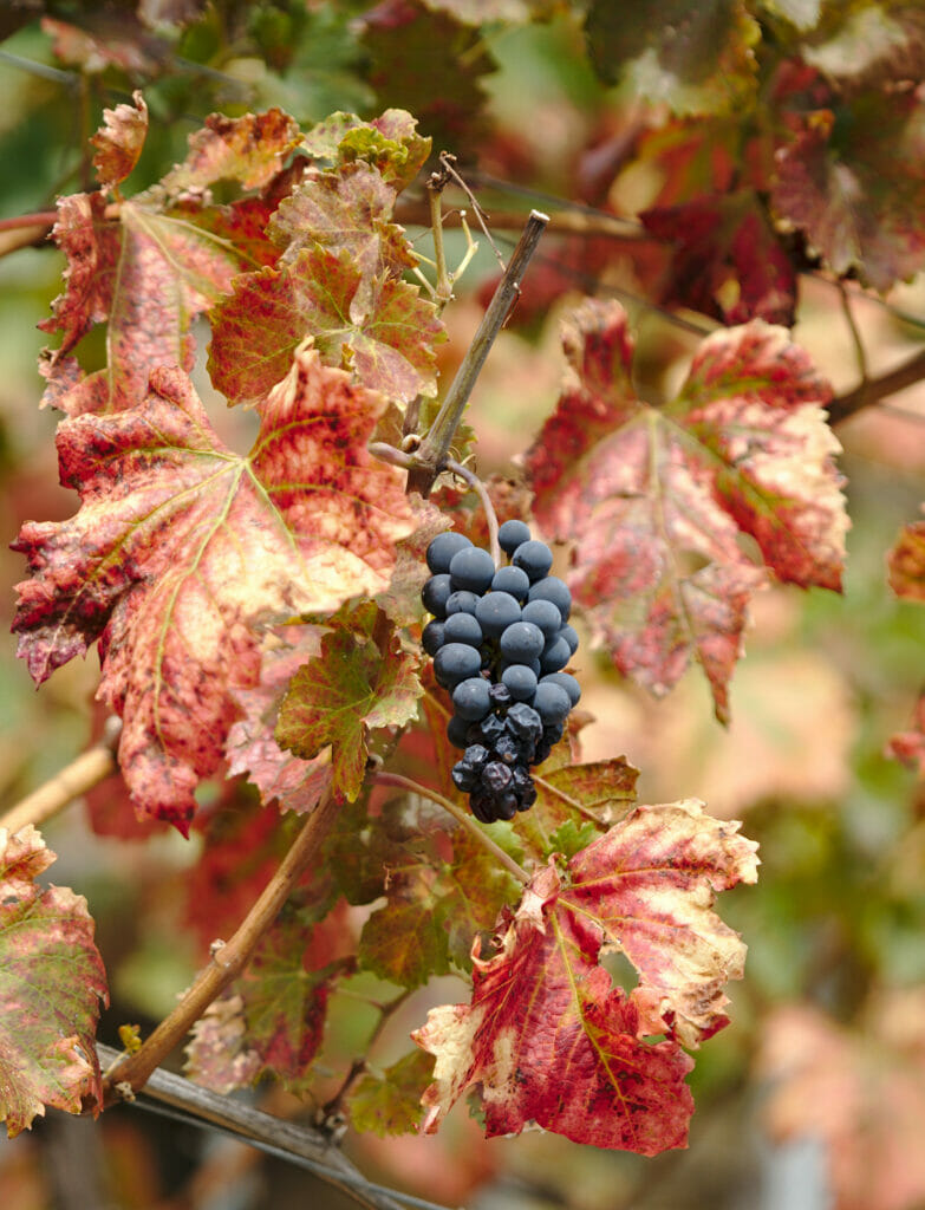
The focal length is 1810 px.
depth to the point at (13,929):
62.1 centimetres
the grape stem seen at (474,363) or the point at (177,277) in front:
the grape stem seen at (474,363)
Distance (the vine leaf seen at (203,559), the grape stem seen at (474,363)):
10.6 centimetres
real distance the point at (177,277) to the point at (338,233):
13.3 centimetres
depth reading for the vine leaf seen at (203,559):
56.8 centimetres
